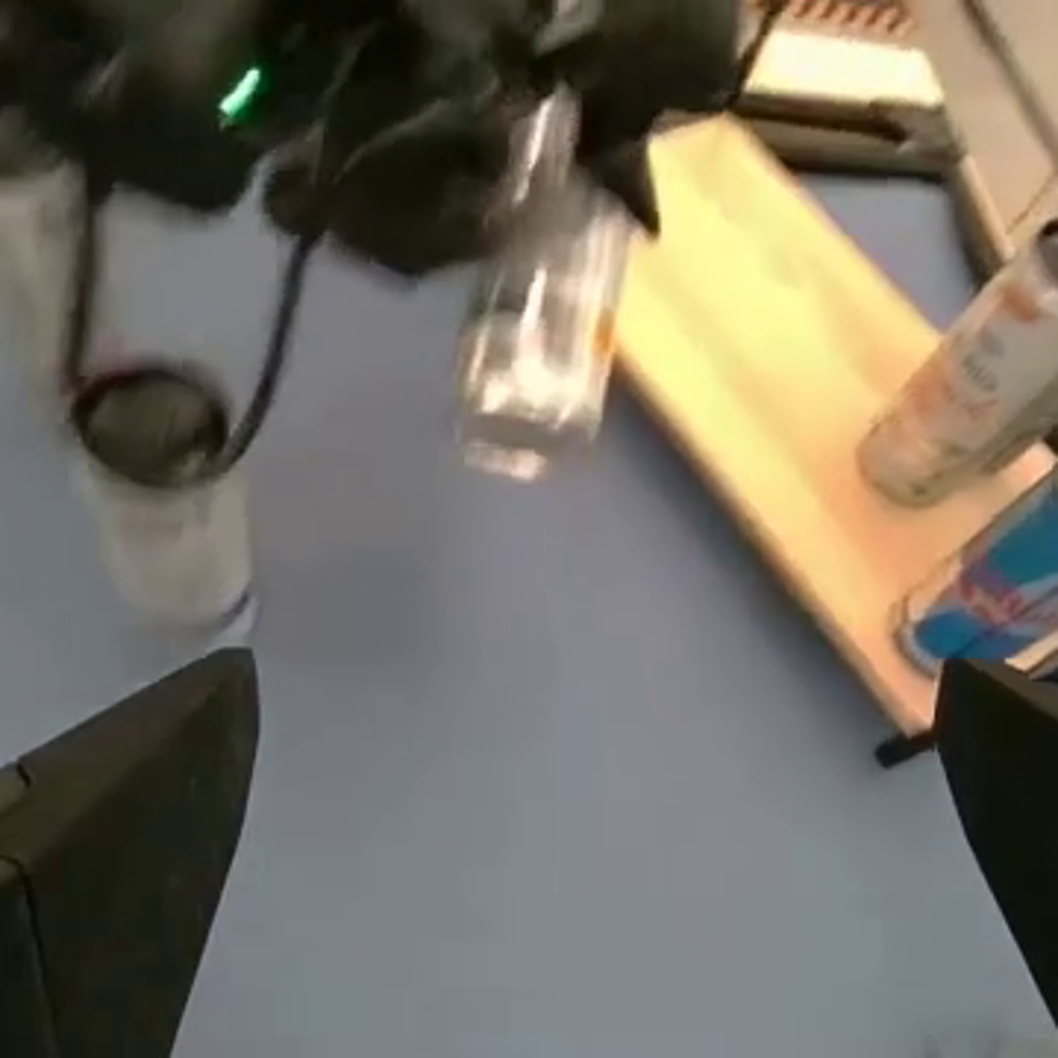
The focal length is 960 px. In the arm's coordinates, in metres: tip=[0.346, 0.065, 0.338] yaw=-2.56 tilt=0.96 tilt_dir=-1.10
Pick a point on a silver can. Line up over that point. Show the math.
Silver can: pixel (148, 412)
Where the gripper would land: (432, 1032)
Error right in the picture ~ -0.118 m
Error up in the picture ~ 0.171 m
Picture right, in the arm's axes = (cos(yaw), sin(yaw)) = (cos(-2.56), sin(-2.56)) = (-0.836, -0.549)
Picture up, in the arm's axes = (-sin(yaw), cos(yaw)) = (0.549, -0.836)
Move = error right * picture right + error up * picture up = -0.118 * (-0.836, -0.549) + 0.171 * (0.549, -0.836) = (0.193, -0.078) m
Target = tip + move = (0.346, 0.065) + (0.193, -0.078) = (0.539, -0.013) m
Distance to move = sqrt(0.193**2 + (-0.078)**2) = 0.208 m
Already lined up (within 0.02 m)? 0.208 >= 0.02, so no
